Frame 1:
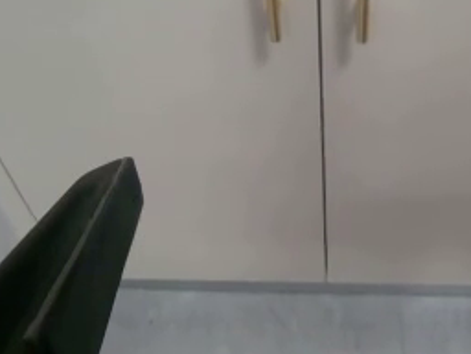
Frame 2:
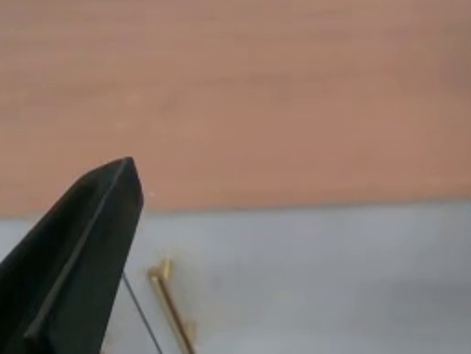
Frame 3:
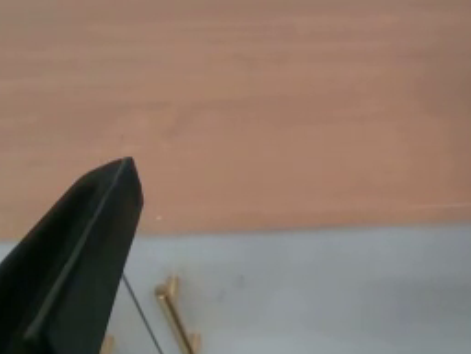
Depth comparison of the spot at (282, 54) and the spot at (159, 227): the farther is the spot at (282, 54).
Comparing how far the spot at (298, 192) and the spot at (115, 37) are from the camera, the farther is the spot at (115, 37).
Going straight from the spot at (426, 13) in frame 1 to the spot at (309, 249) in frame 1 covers 0.418 metres.
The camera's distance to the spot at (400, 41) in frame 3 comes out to 0.522 metres.
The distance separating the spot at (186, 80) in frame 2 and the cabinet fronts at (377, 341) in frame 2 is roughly 0.311 metres.
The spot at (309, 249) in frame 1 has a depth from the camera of 0.872 metres.
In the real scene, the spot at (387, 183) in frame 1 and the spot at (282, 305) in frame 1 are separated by 0.397 metres, point to point.
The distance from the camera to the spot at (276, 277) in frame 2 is 0.477 metres.
